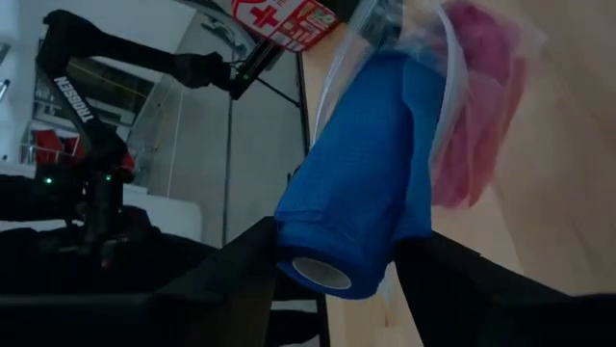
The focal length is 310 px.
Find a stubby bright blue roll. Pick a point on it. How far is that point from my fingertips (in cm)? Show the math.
Where the fingertips would meet: at (341, 228), depth ≈ 10.9 cm
Stubby bright blue roll: at (347, 200), depth ≈ 9.1 cm
Ahead = object depth - fingertip depth = 9.1 - 10.9 = -1.8 cm
Right of the fingertips ≈ 0.0 cm
Down from the fingertips ≈ -1.1 cm
Straight-line distance = √(ahead² + right² + down²) = √((-1.8)² + 0.0² + (-1.1)²) = 2.1 cm
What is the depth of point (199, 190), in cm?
304.7
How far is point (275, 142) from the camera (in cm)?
215.6
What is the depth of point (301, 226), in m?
0.09
